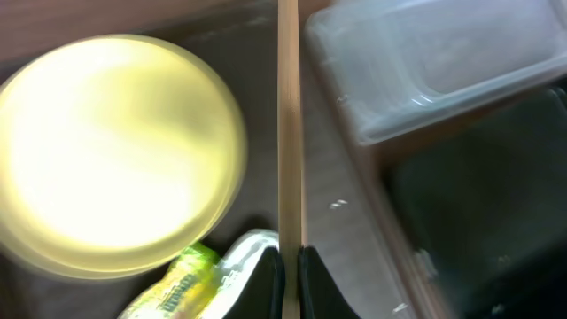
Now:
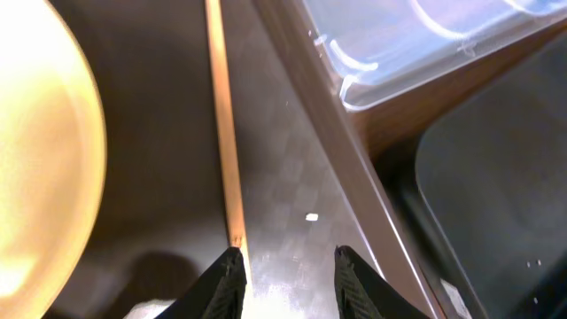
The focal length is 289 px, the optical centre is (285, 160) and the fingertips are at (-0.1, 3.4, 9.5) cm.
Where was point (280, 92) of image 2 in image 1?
[322, 132]
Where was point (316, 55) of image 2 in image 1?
[344, 111]
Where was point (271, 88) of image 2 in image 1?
[317, 129]
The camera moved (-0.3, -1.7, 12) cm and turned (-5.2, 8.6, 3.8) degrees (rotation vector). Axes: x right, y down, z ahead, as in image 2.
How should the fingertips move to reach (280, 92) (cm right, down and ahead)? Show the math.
Same point in image 1: (322, 132)
Lens distortion: small, but the point shifts too little to triangulate reliably
Estimated depth ≈ 15.1 cm
Right of the camera = (x - centre x) · depth / focal length = (280 - 285) · 15.1 / 289 = -0.3 cm
Down from the camera = (y - centre y) · depth / focal length = (92 - 160) · 15.1 / 289 = -3.6 cm
From the fingertips = (right, down, depth) - fingertips = (-0.3, -3.6, 15.1) - (-0.1, 3.4, 9.5) = (-0.2, -7.0, 5.6) cm
Between the fingers? no
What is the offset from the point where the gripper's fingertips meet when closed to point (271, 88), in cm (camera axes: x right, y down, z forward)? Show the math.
Same point in image 1: (317, 129)
Lens distortion: small
Without the rotation = (317, 129) rotated by (5.2, -8.6, -3.8) degrees = (271, 102)
Shift in y = 102 - 88 = 14 px
Pixels from centre = 102 - 160 = -58 px
Depth = (focal length · move down - pixels from centre · move ahead) / shift = (289 · (-1.7) - (-58) · 12) / 14 = (-491.3 - (-696)) / 14 = 204.7 / 14 = 14.6 cm
Right of the camera = (x - centre x) · depth / focal length = (271 - 285) · 14.6 / 289 = -0.7 cm
Down from the camera = (y - centre y) · depth / focal length = (88 - 160) · 14.6 / 289 = -3.6 cm
From the fingertips = (right, down, depth) - fingertips = (-0.7, -3.6, 14.6) - (-0.1, 3.4, 9.5) = (-0.6, -7.0, 5.1) cm
Between the fingers? no
